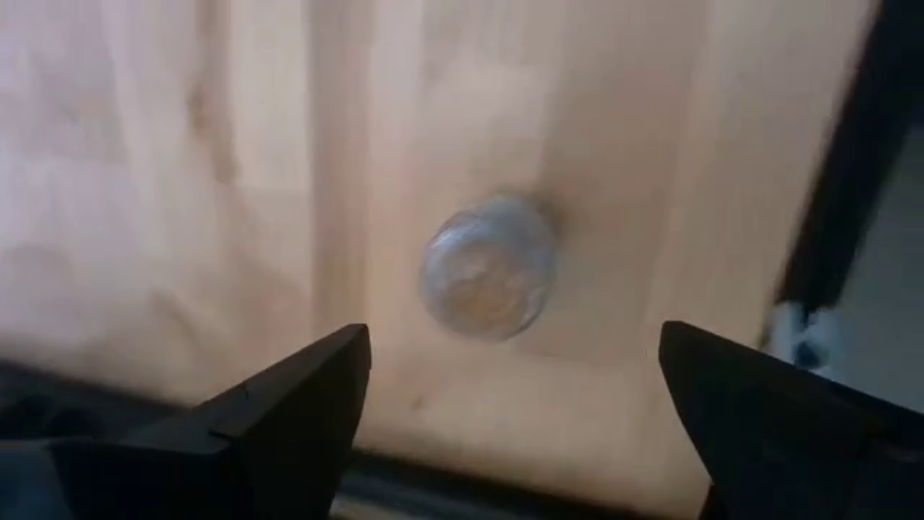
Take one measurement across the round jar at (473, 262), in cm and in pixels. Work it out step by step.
True size ≈ 3.8 cm
Opposite edges: (426, 250), (553, 282)
Size in the image = sqrt((553 - 426)^2 + (282 - 250)^2) = 131 px
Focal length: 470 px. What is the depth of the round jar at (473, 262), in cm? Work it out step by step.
Depth = focal length * true size / size in the image = 470 * 3.8 / 131 = 13.6 cm
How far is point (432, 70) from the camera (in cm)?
16.8
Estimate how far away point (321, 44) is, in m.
0.175
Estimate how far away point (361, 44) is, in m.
0.171
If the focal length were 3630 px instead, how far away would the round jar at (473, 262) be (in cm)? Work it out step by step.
Depth = focal length * true size / size in the image = 3630 * 3.8 / 131 = 105.3 cm
